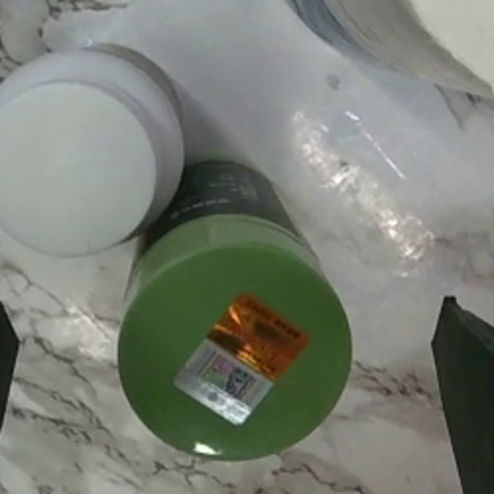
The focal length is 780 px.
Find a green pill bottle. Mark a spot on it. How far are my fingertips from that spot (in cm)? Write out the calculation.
Where the fingertips would meet: pixel (221, 323), depth ~ 14.9 cm
Green pill bottle: pixel (237, 343), depth ~ 16.0 cm
Forward = object depth - fingertip depth = 16.0 - 14.9 = 1.1 cm
Right of the fingertips ~ 0.3 cm
Down from the fingertips ~ 0.6 cm
Distance = sqrt(forward**2 + right**2 + down**2) = sqrt(1.1**2 + 0.3**2 + 0.6**2) = 1.3 cm
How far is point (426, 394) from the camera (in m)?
0.286
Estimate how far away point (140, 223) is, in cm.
17.5
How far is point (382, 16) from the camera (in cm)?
16.5
